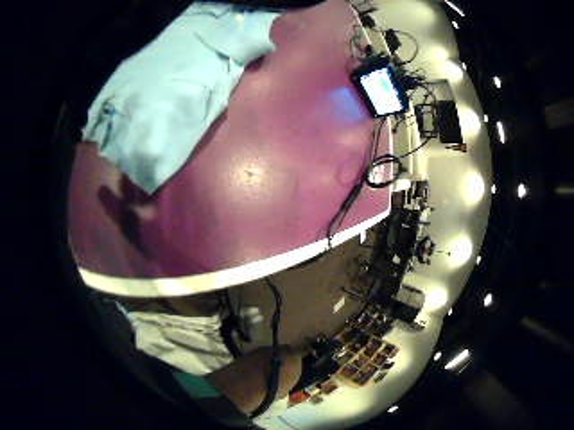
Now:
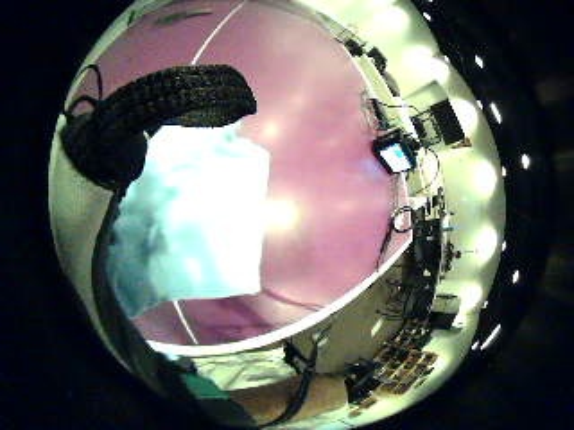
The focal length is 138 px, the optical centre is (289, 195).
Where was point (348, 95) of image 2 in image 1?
[335, 19]
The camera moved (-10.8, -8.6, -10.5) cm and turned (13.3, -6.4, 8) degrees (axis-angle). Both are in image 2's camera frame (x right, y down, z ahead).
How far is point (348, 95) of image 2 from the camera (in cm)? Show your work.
Same point in image 1: (335, 19)
Lens distortion: too large to triangulate
Depth ≈ 34.5 cm
